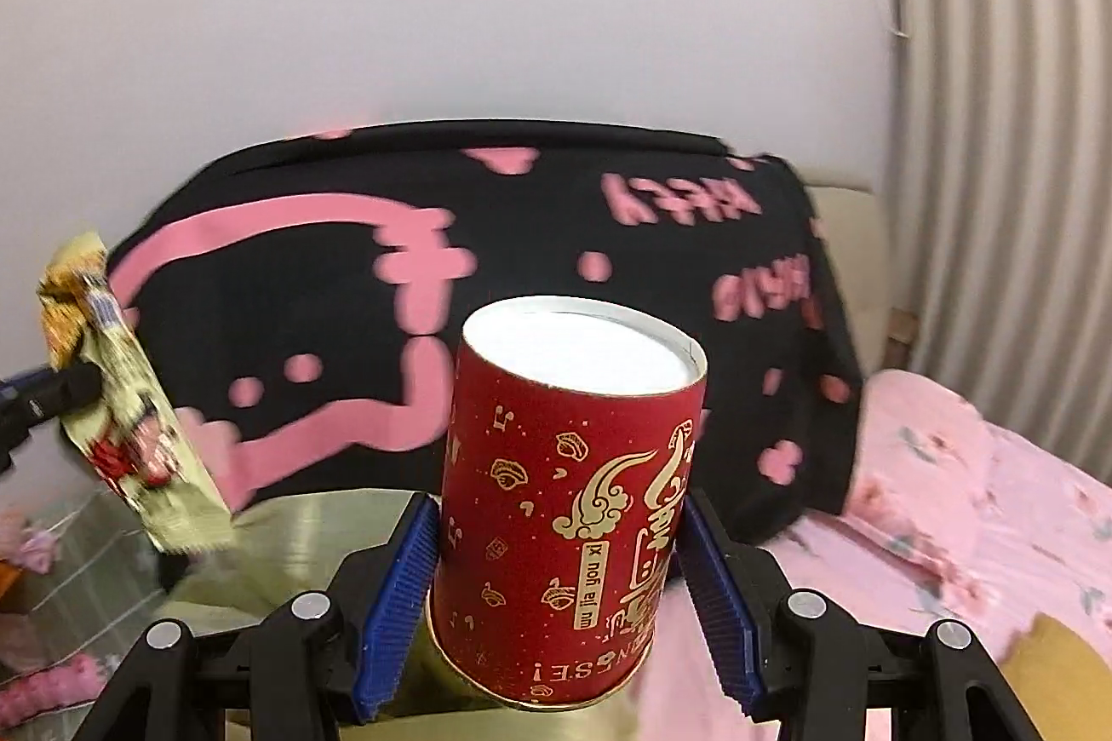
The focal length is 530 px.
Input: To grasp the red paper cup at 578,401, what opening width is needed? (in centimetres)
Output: 4.8 cm
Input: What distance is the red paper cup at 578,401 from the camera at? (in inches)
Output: 3.5 in
